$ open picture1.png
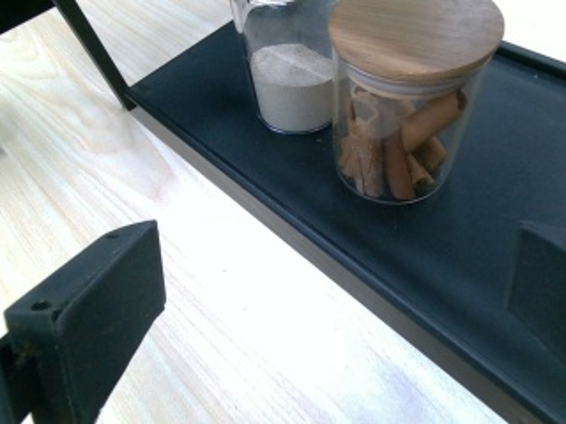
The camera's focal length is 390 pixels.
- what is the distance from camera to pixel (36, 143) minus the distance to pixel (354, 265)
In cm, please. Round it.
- ~11 centimetres
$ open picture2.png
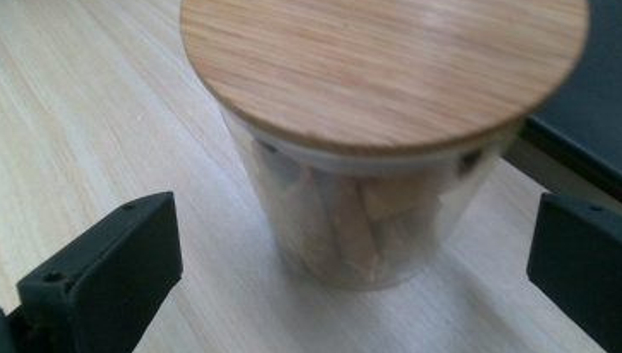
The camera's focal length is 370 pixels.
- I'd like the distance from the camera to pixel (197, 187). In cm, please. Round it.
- ~15 centimetres
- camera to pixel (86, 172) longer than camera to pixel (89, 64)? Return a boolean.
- False
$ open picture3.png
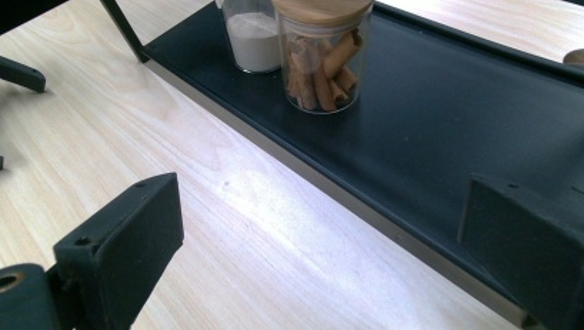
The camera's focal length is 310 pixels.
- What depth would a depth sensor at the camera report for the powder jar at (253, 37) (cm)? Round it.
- ~25 centimetres
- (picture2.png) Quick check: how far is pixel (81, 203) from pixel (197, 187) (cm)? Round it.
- ~5 centimetres
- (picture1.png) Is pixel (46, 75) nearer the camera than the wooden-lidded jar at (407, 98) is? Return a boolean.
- False
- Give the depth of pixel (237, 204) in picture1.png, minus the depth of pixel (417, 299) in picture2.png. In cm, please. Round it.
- 11 centimetres
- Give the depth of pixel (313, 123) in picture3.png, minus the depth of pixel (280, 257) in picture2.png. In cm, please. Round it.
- 12 centimetres
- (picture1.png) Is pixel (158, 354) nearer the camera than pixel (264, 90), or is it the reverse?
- Pixel (158, 354)
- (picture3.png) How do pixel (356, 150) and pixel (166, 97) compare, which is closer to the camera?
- Pixel (356, 150)
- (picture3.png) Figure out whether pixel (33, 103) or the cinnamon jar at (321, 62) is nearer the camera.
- The cinnamon jar at (321, 62)
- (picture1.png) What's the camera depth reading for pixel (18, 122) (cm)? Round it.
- ~30 centimetres
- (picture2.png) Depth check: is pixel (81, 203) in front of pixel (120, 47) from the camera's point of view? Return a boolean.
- True
